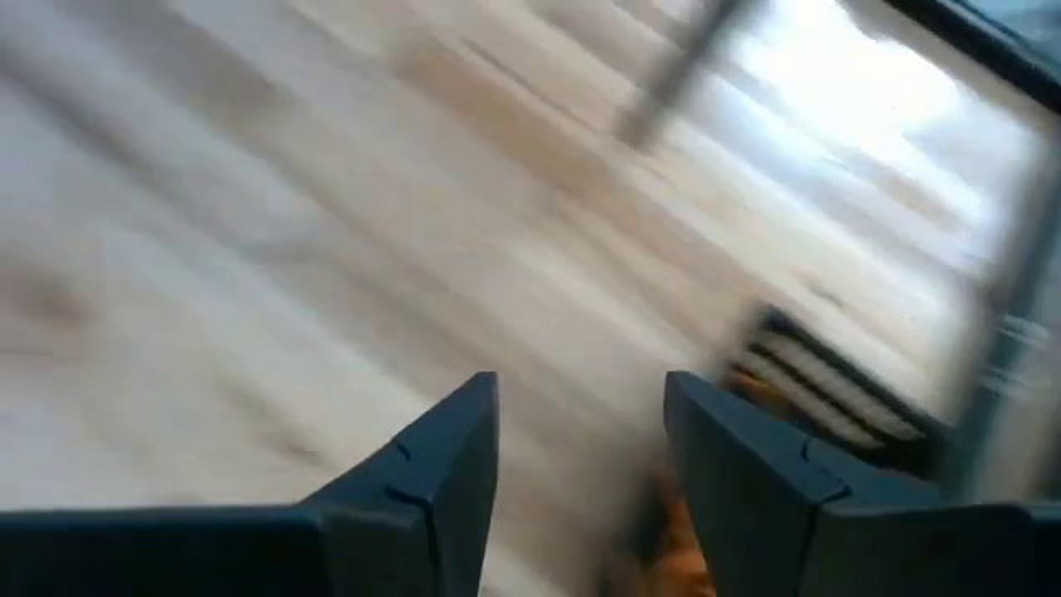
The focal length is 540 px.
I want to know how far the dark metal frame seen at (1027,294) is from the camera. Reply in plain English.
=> Approximately 318 mm.
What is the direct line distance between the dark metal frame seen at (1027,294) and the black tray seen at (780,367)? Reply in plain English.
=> My estimate is 185 mm.
